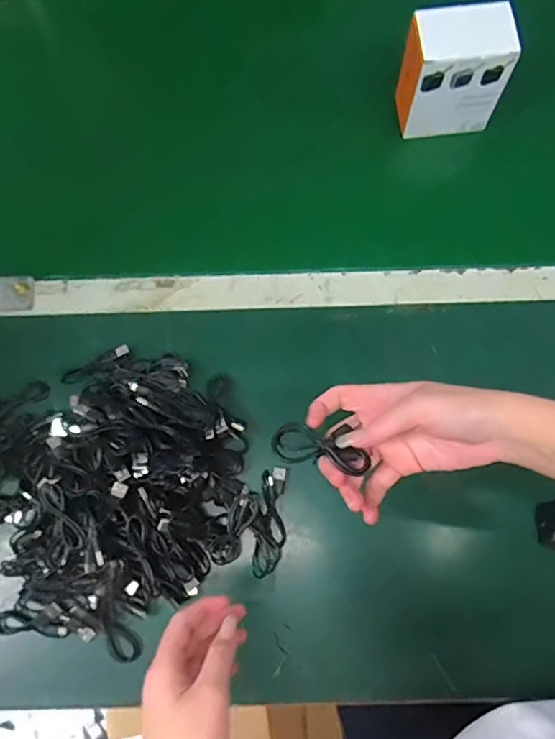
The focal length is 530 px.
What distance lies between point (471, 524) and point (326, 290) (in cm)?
29.0

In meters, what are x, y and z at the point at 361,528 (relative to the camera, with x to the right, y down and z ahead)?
(0.085, 0.161, 0.526)

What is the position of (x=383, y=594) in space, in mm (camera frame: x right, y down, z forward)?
(105, 223, 510)

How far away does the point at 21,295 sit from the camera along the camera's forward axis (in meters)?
0.594

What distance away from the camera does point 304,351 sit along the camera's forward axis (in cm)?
57.8

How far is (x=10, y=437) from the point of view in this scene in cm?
54.3

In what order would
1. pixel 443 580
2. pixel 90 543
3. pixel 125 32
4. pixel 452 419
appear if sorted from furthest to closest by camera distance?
pixel 125 32
pixel 443 580
pixel 90 543
pixel 452 419

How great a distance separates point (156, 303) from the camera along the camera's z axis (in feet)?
1.939

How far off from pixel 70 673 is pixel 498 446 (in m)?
0.449

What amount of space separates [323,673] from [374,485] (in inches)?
9.53

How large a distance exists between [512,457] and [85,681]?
44.3 centimetres

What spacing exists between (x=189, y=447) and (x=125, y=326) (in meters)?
0.165

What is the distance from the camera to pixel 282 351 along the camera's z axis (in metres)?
0.583

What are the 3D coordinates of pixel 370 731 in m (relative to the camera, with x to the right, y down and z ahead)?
(0.103, 0.399, 0.561)

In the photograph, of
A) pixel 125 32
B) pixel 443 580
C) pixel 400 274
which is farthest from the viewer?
pixel 125 32

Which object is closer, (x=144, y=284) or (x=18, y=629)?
(x=18, y=629)

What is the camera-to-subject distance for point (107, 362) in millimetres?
560

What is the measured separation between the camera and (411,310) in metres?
0.571

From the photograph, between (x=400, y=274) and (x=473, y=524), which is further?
(x=400, y=274)

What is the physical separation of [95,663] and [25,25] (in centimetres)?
76.1

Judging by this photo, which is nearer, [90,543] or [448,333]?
[90,543]

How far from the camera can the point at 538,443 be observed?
12.96 inches

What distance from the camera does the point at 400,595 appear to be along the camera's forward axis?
0.509 metres
